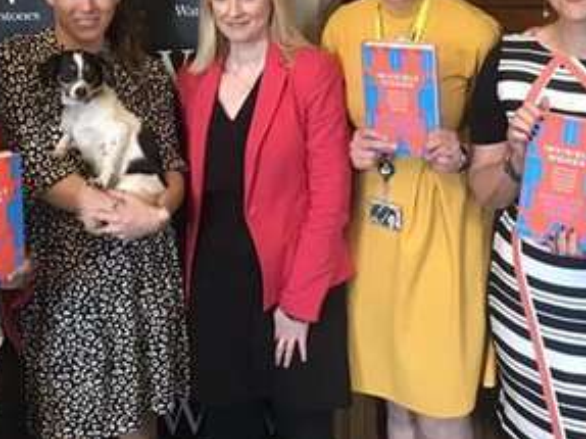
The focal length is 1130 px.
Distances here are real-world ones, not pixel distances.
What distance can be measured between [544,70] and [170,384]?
108cm

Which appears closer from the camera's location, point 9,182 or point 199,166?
point 9,182

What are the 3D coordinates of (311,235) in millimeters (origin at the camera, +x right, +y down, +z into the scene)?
(41, 34, 2481)

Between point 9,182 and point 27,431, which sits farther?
point 27,431

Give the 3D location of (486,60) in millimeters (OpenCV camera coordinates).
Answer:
(413, -339, 2379)

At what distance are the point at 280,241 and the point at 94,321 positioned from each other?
1.41ft

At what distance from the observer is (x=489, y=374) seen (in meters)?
2.64

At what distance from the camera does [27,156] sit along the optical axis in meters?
2.37

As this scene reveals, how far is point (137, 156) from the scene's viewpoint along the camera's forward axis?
94.3 inches

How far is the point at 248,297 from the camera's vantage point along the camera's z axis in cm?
255

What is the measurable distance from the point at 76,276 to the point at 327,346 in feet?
1.89

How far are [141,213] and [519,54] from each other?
2.79ft

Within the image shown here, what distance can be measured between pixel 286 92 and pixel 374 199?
0.32 meters

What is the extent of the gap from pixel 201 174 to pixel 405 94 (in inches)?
19.9

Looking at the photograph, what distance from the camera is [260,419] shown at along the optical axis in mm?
2740

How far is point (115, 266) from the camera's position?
2.48 m

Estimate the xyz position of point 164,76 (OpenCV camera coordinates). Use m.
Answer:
(-0.29, -0.32, 2.55)

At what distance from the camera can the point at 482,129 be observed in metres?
2.39

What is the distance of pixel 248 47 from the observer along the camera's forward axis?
8.16ft

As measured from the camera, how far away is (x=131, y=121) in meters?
2.39
